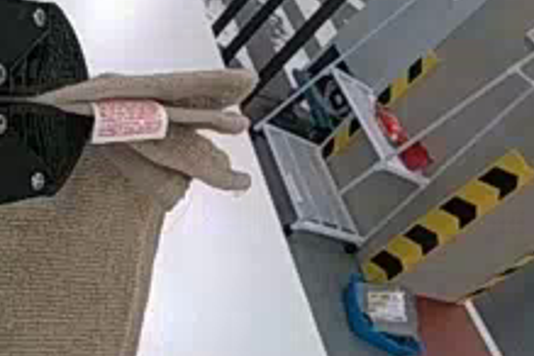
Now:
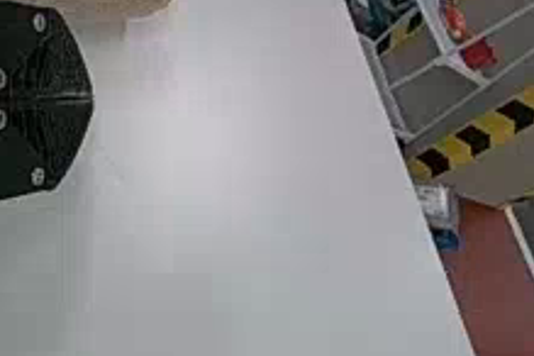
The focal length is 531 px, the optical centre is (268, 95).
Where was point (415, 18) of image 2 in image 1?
[354, 122]
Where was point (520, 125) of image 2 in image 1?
[463, 221]
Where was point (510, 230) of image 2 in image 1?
[472, 324]
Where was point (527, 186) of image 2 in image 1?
[482, 279]
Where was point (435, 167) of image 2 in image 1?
[389, 269]
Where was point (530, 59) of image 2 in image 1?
[462, 158]
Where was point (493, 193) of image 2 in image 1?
[450, 291]
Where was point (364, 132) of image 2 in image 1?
[276, 310]
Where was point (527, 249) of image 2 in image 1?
[492, 343]
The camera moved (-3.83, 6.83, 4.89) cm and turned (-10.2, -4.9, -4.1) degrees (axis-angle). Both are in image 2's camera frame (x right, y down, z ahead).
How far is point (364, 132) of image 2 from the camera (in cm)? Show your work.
In image 1: (276, 310)
Lens distortion: small
Without the rotation = (276, 310) rotated by (10.2, 4.9, 4.1) degrees = (309, 209)
Shift in y = 209 − 132 = 77 px
Pixels from centre = 209 − 95 = 114 px
Depth = (focal length × move down − pixels from centre × move ahead) / shift = (531 × 6.83 − 114 × 4.89) / 77 = (3626.73 − 557.46) / 77 = 3069.27 / 77 = 39.9 cm
